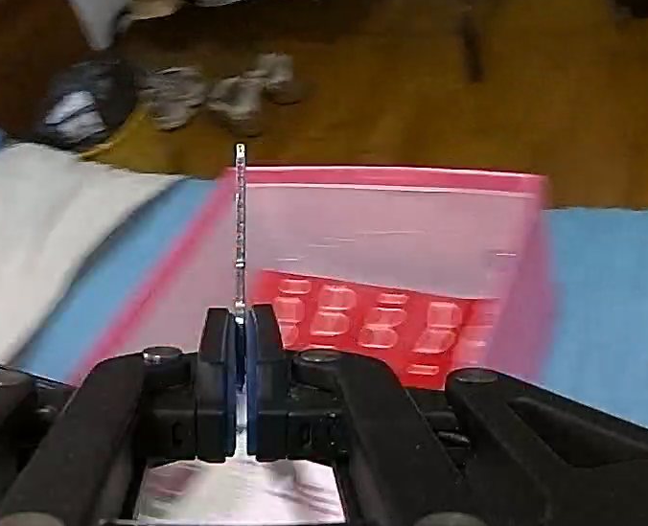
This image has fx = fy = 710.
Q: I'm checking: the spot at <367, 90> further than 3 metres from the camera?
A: No
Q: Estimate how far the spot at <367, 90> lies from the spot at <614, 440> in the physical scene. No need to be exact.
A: It's about 1.5 metres.
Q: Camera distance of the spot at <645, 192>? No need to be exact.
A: About 1.1 metres from the camera.
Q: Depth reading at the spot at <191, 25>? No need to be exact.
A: Estimated at 1.9 metres.
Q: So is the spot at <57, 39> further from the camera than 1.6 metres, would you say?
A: No
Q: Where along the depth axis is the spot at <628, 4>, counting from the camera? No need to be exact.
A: Looks like 1.3 metres.
